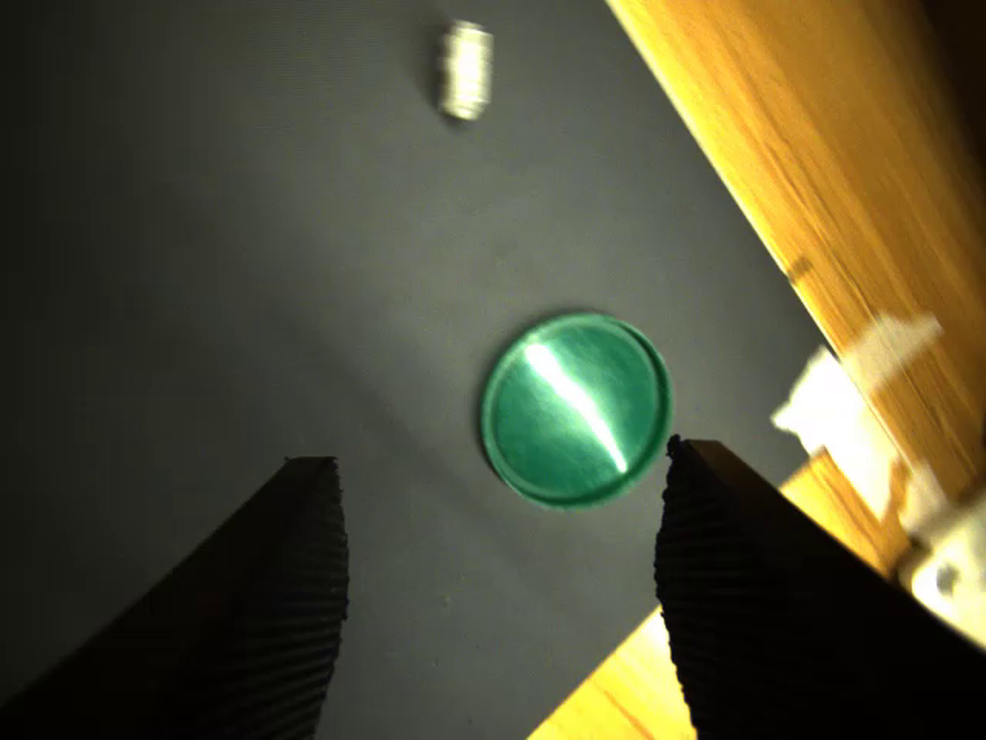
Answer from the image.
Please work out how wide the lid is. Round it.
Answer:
I'd put it at 0.07 m.
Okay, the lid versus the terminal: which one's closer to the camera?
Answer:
the terminal
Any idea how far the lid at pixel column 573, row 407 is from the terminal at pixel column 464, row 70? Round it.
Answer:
Looks like 0.12 m.
